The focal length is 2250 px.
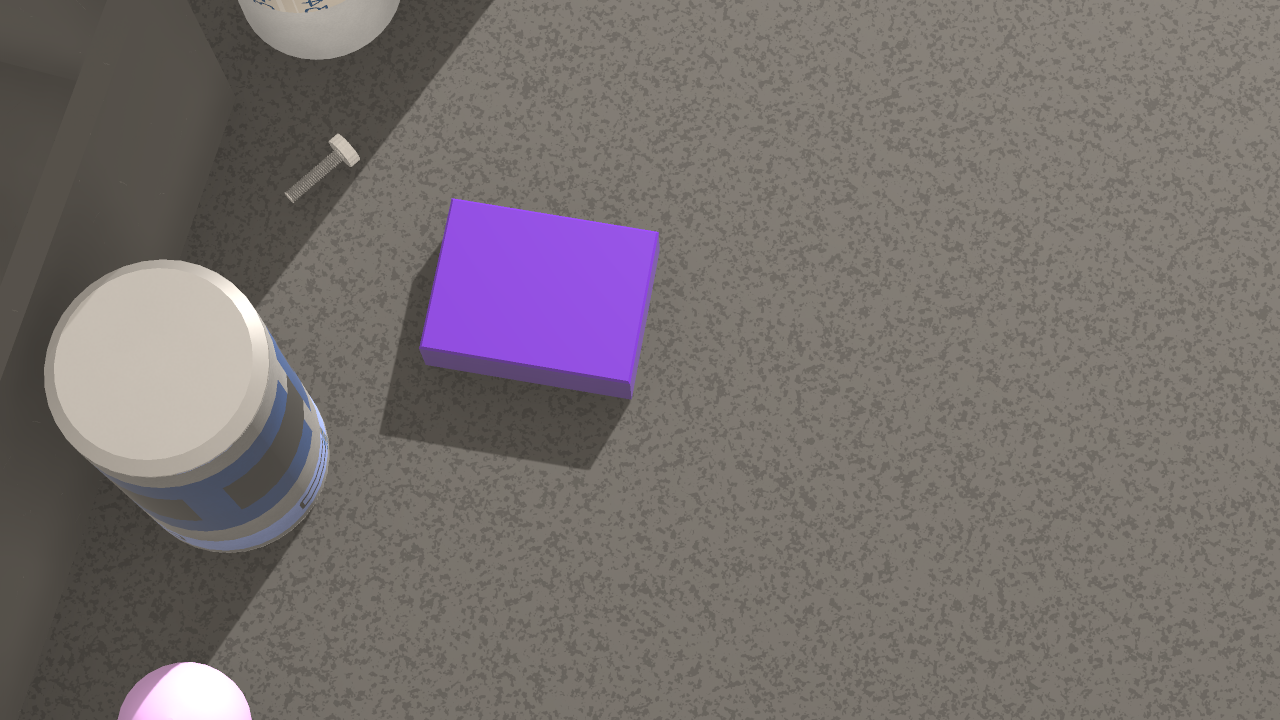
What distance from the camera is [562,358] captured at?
75.5 cm

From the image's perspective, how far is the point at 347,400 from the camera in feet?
2.543

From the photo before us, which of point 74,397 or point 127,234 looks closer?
point 74,397

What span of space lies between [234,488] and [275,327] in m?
0.111

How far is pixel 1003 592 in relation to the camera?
75.2 centimetres

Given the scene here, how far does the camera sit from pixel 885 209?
790 millimetres

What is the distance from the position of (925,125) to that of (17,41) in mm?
320

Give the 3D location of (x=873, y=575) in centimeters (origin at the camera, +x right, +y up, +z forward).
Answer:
(7.8, -7.2, 75.4)

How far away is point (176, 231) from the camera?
780 mm

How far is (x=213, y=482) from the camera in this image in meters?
0.669

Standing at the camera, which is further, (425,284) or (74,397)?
(425,284)

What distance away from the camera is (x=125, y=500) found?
0.767 metres

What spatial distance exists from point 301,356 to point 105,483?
0.260ft

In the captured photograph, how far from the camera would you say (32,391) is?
2.239 ft

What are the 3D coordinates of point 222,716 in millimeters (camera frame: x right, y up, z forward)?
(-132, -113, 710)

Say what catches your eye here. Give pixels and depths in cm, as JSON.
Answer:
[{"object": "box", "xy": [540, 298], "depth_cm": 76.1}]

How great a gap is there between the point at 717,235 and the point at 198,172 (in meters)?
0.183

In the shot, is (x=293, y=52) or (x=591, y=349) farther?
(x=293, y=52)
